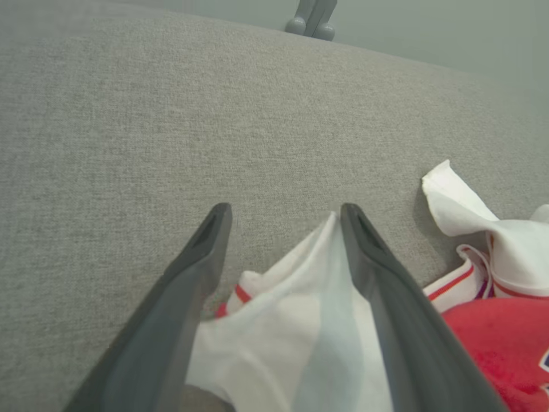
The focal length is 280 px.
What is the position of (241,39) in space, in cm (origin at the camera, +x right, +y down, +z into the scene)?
(-2.8, -13.9, 22.7)

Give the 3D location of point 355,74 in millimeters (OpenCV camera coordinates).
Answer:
(76, -122, 254)

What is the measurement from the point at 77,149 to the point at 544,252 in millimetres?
255

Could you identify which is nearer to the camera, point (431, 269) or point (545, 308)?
point (545, 308)

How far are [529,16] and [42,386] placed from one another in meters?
0.955

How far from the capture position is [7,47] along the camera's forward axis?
0.154m

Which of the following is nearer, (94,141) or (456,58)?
(94,141)

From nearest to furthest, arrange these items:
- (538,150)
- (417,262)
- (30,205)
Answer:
(30,205) → (417,262) → (538,150)

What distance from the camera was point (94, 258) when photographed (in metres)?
0.119

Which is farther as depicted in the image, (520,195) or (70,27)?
(520,195)

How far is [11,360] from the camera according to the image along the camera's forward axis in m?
0.097

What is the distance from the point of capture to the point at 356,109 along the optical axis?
0.224m

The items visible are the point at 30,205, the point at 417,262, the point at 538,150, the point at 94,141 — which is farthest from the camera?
the point at 538,150

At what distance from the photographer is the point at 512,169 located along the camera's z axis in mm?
259

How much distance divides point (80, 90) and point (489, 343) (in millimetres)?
244

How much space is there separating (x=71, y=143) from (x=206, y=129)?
7.0 centimetres

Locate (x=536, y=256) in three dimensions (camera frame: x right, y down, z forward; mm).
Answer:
(141, 27, 147)

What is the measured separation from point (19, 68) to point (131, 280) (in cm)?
14.2

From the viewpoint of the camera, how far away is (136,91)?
0.165 metres

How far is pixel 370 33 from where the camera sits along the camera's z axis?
1.877 ft

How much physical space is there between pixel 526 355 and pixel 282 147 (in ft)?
0.529

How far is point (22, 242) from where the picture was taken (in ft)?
0.371

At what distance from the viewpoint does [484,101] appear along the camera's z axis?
1.051 feet
